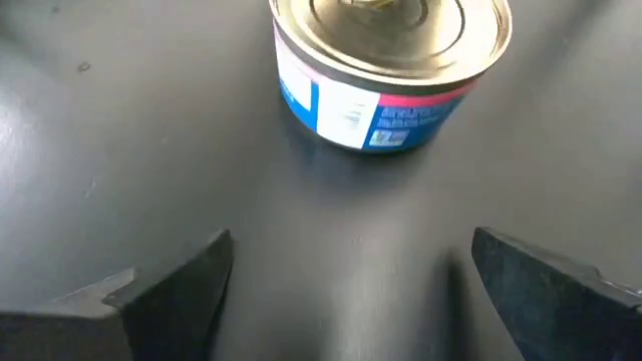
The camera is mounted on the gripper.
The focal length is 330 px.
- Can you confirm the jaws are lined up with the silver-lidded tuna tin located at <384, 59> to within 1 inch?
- no
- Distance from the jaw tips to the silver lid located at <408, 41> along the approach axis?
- 1.5 centimetres
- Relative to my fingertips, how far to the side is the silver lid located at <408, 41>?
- right 1.7 centimetres
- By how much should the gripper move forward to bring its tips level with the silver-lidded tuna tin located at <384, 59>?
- 0.8 centimetres
